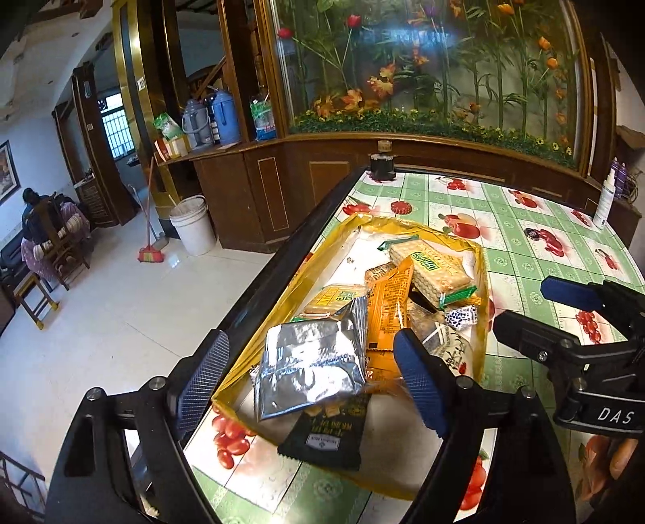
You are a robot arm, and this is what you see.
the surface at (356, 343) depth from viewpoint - 0.151 m
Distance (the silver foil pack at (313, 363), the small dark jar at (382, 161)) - 0.502 m
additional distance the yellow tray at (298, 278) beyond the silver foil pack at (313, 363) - 0.095 m
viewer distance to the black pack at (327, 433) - 0.134 m
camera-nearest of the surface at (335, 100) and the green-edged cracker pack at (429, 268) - the green-edged cracker pack at (429, 268)
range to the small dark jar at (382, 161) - 0.521 m
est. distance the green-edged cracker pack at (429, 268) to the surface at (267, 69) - 1.376 m
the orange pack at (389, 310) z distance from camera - 0.206 m
